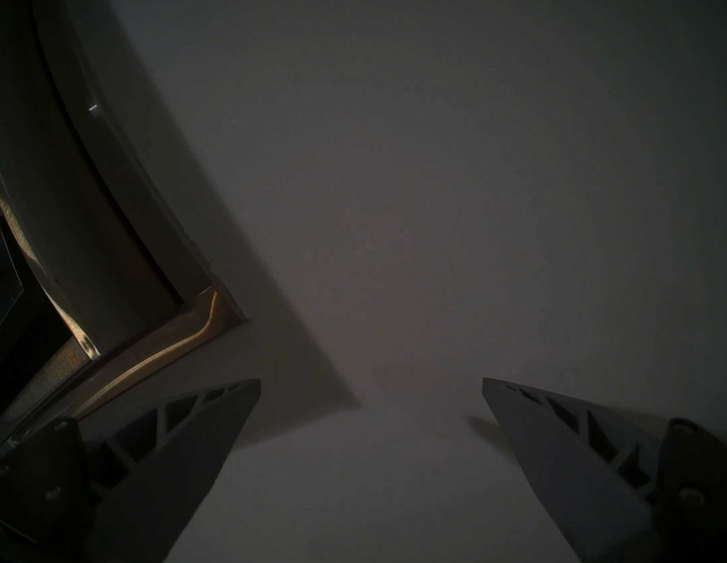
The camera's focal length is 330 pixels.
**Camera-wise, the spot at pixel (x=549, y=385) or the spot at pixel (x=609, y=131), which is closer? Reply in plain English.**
The spot at pixel (x=609, y=131) is closest.

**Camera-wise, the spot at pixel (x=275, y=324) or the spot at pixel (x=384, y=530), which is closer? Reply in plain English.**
The spot at pixel (x=275, y=324) is closest.

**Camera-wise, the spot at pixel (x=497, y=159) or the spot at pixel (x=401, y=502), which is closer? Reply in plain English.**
The spot at pixel (x=497, y=159) is closest.

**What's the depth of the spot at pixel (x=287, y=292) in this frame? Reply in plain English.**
It's roughly 16.2 cm from the lens.

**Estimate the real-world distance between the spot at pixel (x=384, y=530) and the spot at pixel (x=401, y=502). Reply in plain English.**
Somewhere around 3.5 cm.

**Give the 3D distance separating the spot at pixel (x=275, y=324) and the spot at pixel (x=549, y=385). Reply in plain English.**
They're about 15.0 cm apart.

